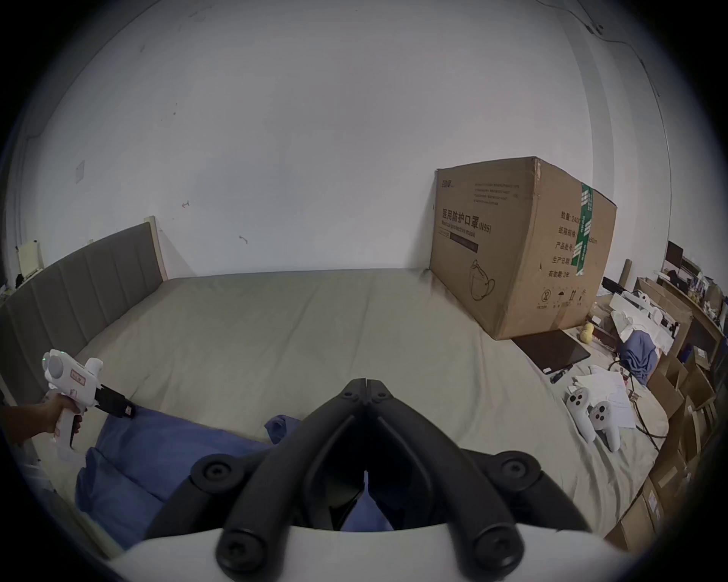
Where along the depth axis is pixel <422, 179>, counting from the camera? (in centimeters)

89.2 centimeters.

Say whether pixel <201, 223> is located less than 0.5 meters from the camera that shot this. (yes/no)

No

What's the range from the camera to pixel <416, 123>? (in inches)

Depth: 30.3 inches.

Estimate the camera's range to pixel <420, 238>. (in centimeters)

Its depth is about 101.6 centimeters.

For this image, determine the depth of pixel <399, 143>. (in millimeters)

Estimated at 812 millimeters.

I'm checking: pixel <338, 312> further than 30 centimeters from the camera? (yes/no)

Yes

